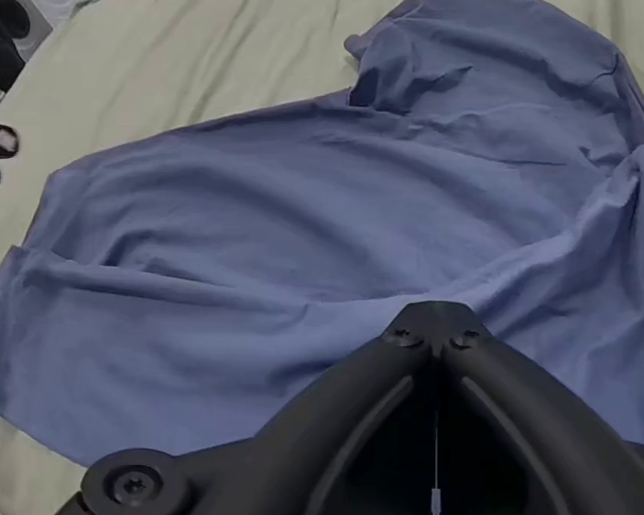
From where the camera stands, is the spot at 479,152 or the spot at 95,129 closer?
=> the spot at 479,152
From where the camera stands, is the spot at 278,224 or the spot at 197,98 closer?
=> the spot at 278,224
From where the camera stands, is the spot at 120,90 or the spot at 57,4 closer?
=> the spot at 120,90
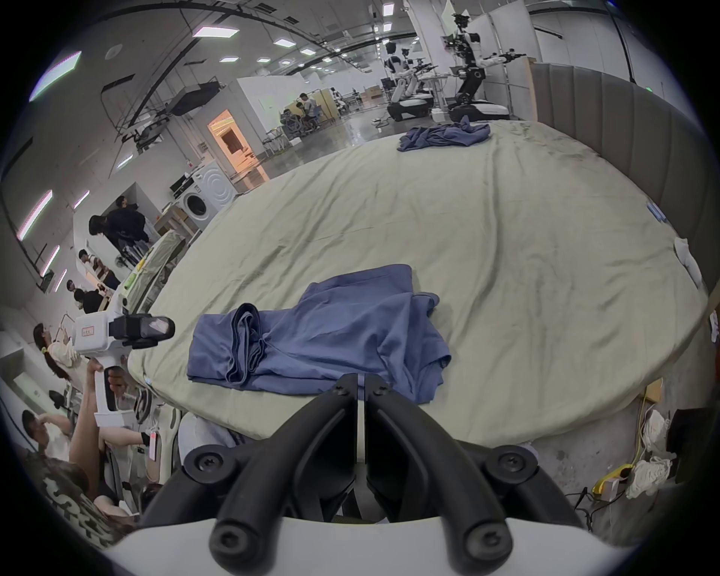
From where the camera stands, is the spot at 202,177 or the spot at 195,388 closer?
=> the spot at 195,388
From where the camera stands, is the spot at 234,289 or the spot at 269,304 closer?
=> the spot at 269,304
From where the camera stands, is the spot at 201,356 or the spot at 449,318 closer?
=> the spot at 449,318
